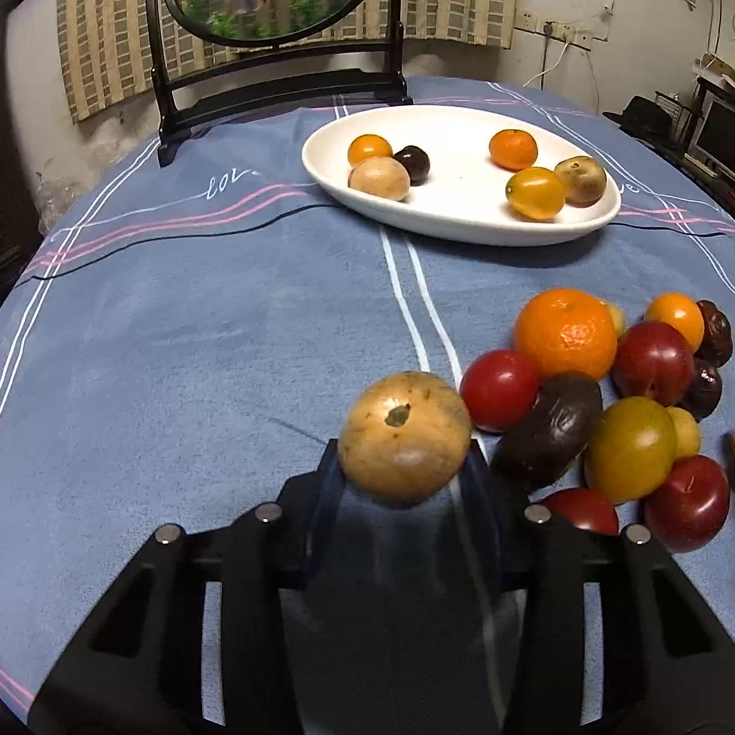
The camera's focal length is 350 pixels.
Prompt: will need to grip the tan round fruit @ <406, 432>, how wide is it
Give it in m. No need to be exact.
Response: 0.04m, roughly.

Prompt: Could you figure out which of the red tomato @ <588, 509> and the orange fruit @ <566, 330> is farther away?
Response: The orange fruit, by depth.

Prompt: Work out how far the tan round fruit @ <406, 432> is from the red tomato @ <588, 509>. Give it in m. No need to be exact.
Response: Close to 0.06m.

